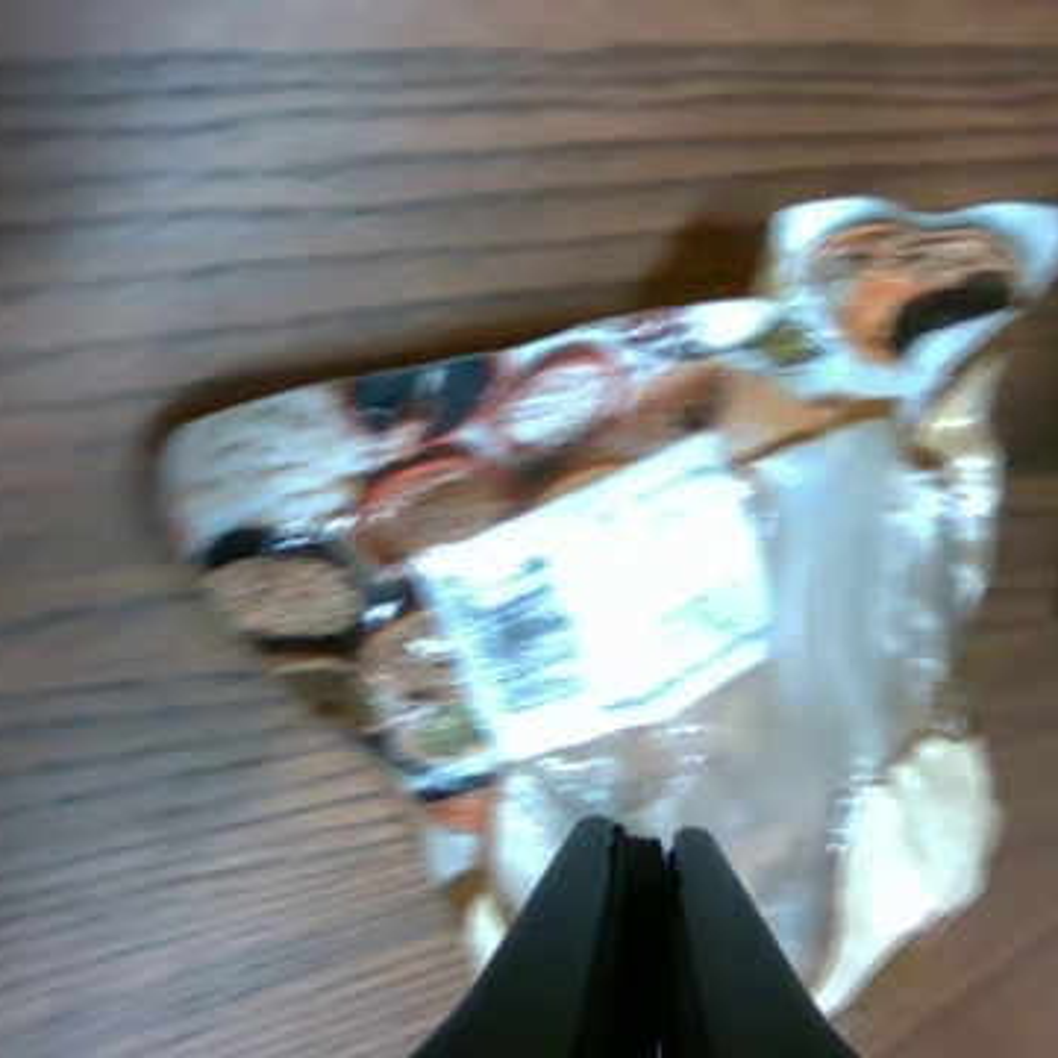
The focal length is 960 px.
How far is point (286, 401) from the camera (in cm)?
13.7
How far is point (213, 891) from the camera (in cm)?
15.7
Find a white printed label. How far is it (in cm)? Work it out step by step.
Pixel: (601, 601)
Edge pixels: (461, 672), (758, 544)
Size in pixels = sqrt((758 - 461)^2 + (672 - 544)^2) = 323 px
Actual size: about 5.8 cm
Depth = focal length * actual size / size in pixels = 960 * 5.8 / 323 = 17.2 cm
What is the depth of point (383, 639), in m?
0.149
